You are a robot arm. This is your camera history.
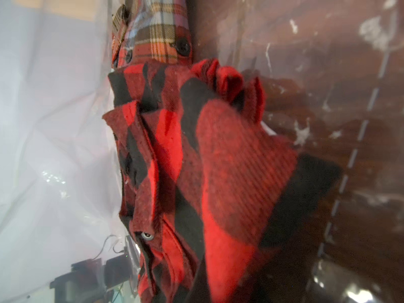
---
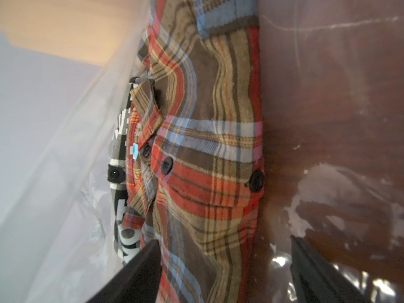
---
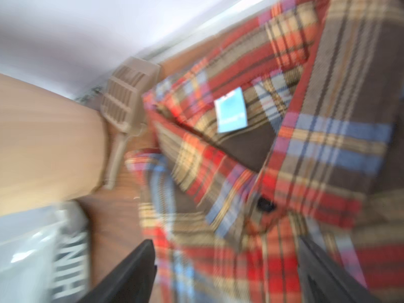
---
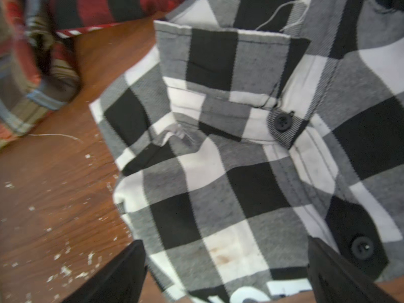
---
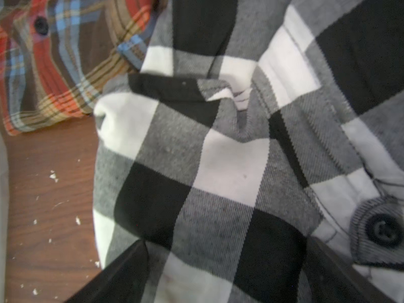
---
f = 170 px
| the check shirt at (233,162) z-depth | 10.0 cm |
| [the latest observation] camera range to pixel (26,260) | 19.5 cm |
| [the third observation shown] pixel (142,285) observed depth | 9.1 cm |
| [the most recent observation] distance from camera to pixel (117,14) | 12.3 cm |
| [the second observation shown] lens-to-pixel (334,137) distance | 8.1 cm |
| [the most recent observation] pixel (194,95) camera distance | 10.9 cm |
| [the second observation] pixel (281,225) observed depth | 9.9 cm |
